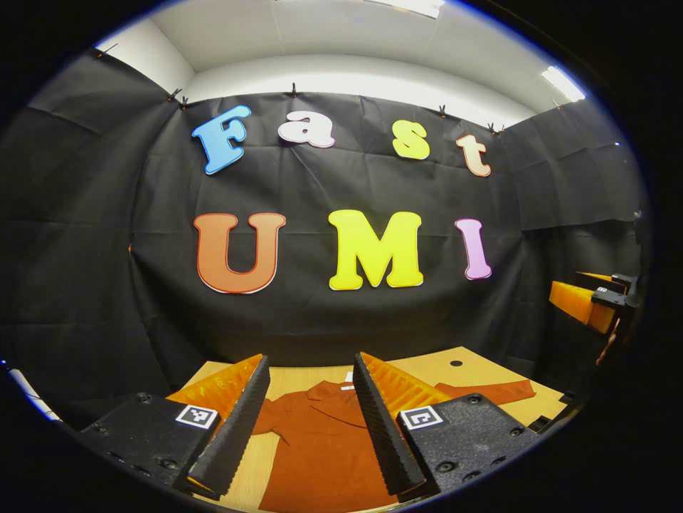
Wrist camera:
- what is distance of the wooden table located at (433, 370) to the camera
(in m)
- Close to 0.682 metres.
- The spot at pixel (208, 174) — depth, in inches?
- Roughly 27.3 inches from the viewpoint.
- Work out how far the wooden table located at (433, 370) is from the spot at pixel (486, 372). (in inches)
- About 8.5 inches, straight-line.
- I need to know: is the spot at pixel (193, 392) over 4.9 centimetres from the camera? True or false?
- true
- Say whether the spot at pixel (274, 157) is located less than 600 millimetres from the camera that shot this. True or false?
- false
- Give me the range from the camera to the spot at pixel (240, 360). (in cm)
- Somewhere near 69.2 centimetres.
